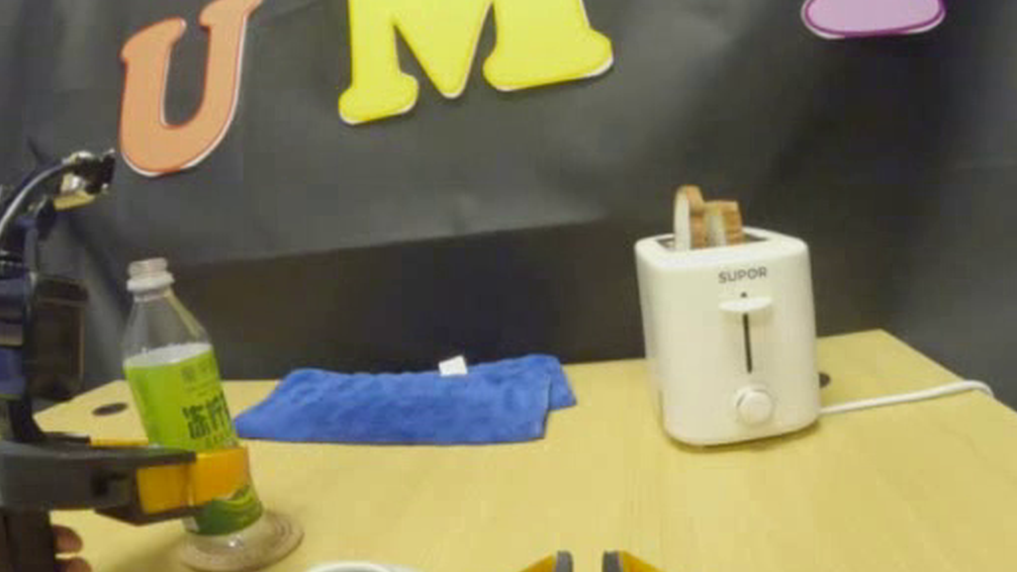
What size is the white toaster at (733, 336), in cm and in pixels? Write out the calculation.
Physical span: about 13.0 cm
Edges: (645, 344), (815, 329)
Apparent span = sqrt((815 - 645)^2 + (344 - 329)^2) = 171 px
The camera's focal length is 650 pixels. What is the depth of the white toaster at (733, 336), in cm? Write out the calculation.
Distance from the camera = focal length * physical span / apparent span = 650 * 13.0 / 171 = 49.4 cm
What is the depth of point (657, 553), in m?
0.344
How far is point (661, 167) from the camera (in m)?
0.682
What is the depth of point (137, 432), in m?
0.637
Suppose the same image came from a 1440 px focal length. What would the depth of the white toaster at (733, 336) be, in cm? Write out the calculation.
Distance from the camera = focal length * physical span / apparent span = 1440 * 13.0 / 171 = 109.5 cm
